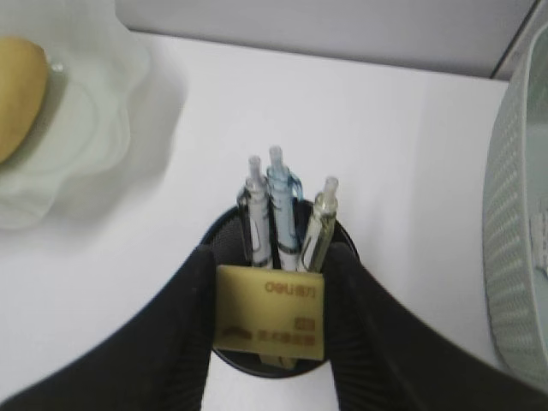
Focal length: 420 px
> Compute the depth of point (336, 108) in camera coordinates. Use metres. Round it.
Roughly 0.34 m from the viewpoint.
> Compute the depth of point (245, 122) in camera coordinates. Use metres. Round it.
Roughly 0.34 m from the viewpoint.
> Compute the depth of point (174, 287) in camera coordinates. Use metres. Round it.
Roughly 0.09 m from the viewpoint.
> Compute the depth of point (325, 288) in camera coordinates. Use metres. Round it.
Roughly 0.11 m from the viewpoint.
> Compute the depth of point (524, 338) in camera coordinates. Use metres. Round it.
Roughly 0.21 m from the viewpoint.
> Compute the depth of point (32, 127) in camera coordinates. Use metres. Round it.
Roughly 0.36 m from the viewpoint.
